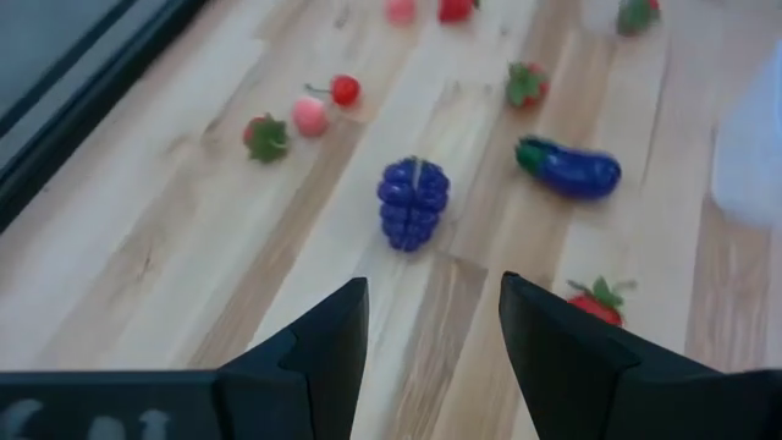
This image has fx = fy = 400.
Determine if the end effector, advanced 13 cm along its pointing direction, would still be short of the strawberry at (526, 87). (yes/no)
yes
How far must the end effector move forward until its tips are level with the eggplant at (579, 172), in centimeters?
17.6 cm
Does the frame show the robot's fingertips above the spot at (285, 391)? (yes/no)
yes
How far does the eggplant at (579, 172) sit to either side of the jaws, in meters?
right by 0.119 m
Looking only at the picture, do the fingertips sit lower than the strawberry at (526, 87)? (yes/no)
yes
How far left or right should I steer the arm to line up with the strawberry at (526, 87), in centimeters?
right by 9.4 cm
